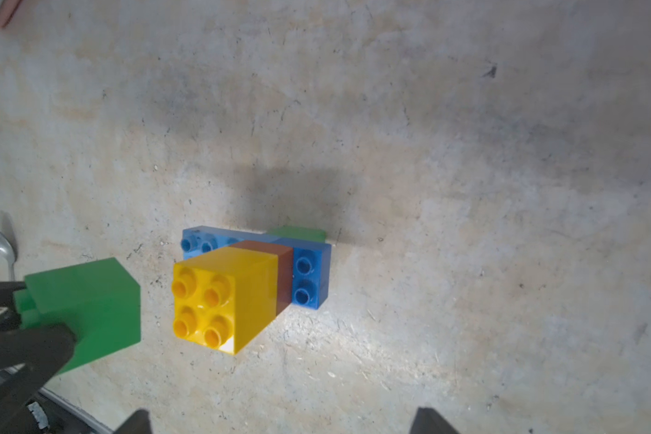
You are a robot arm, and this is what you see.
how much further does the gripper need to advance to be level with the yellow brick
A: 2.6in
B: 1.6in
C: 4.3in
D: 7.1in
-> B
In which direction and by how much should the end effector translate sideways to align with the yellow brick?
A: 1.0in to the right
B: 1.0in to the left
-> B
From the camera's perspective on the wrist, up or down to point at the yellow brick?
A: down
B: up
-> B
